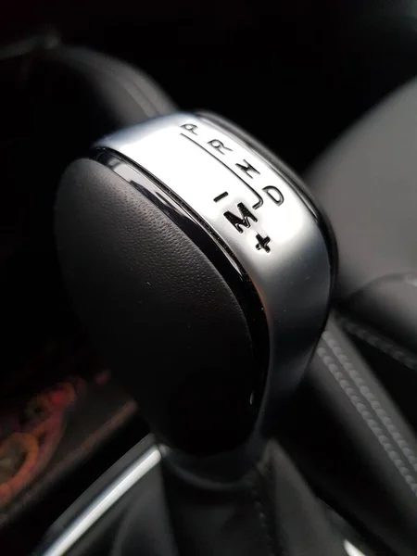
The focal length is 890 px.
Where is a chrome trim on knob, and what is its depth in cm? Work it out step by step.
Position in the image: (242, 224)
Endpoints: (167, 116), (317, 338)
Span in pixels = √((317 − 167)² + (338 − 116)²) = 268 px
Physical span ≈ 6.7 cm
Distance from the camera = focal length × physical span / span in pixels = 890 × 6.7 / 268 = 22.2 cm
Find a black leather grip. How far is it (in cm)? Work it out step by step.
Position in the image: (156, 309)
Endpoints: (72, 165), (233, 443)
Span in pixels = √((233 − 72)² + (443 − 165)²) = 321 px
Physical span ≈ 8.1 cm
Distance from the camera = focal length × physical span / span in pixels = 890 × 8.1 / 321 = 22.5 cm
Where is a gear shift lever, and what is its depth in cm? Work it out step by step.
Position in the image: (195, 274)
Endpoints: (148, 121), (243, 438)
Span in pixels = √((243 − 148)² + (438 − 121)²) = 331 px
Physical span ≈ 8.3 cm
Distance from the camera = focal length × physical span / span in pixels = 890 × 8.3 / 331 = 22.3 cm
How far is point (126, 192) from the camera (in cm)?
21.9
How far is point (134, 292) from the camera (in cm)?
22.3
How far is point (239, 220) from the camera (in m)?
0.22
